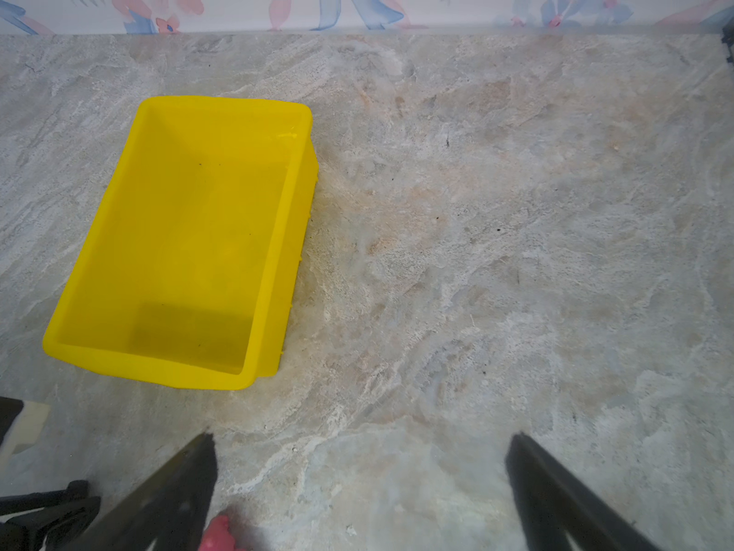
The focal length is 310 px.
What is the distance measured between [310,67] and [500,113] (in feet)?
0.809

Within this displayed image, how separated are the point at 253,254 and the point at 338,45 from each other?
0.292 metres

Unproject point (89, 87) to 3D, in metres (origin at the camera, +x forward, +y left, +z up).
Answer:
(0.428, 0.389, 0.247)

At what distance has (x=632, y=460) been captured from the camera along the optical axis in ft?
0.828

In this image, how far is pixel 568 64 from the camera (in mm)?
371

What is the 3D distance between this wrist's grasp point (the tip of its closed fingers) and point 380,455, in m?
0.199

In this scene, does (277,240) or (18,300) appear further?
(18,300)

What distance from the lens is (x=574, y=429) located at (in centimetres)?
26.2

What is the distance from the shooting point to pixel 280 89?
39.8 cm

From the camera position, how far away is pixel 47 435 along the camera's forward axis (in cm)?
29.7

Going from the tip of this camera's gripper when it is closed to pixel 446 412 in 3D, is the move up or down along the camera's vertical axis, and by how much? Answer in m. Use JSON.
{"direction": "down", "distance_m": 0.063}

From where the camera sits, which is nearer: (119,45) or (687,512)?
(687,512)

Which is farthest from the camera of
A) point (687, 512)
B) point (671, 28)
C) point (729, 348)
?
point (671, 28)

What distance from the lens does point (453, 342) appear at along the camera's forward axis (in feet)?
0.953

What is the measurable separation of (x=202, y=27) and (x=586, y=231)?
0.576 meters

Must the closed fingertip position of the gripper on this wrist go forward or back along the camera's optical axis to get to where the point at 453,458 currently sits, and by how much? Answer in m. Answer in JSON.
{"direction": "forward", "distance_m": 0.169}

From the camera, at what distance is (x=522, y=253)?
1.015 feet

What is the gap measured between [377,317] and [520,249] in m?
0.157

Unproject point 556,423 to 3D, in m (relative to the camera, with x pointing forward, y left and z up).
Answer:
(0.265, -0.161, -0.118)

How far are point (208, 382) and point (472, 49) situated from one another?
0.453 meters

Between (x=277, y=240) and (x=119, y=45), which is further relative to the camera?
(x=119, y=45)

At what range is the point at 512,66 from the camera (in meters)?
0.377

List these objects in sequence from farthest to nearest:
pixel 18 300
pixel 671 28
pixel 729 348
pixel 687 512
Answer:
pixel 671 28 > pixel 18 300 > pixel 729 348 > pixel 687 512

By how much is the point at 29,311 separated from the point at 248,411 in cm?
27.8

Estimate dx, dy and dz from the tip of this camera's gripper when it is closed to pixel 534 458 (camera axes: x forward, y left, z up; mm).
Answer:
(-12, -46, 4)

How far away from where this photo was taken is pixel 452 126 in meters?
0.360

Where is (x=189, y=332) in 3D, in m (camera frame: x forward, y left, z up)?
(0.311, 0.179, -0.054)
